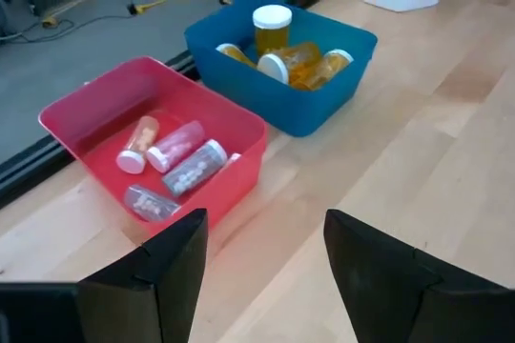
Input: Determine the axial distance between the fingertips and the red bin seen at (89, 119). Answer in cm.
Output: 21.8 centimetres.
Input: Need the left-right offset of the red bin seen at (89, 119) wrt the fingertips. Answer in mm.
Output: Left 162 millimetres.
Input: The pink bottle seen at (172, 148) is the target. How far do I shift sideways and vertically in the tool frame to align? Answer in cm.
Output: Left 7.5 centimetres, down 2.3 centimetres.
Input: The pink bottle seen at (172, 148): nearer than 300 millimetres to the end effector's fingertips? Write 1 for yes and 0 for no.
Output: 1
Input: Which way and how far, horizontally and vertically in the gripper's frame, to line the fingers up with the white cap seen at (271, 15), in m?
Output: Right 0.029 metres, up 0.109 metres.
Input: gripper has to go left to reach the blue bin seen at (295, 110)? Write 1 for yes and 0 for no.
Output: 0
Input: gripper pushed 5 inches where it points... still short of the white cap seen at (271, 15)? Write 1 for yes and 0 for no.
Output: 1
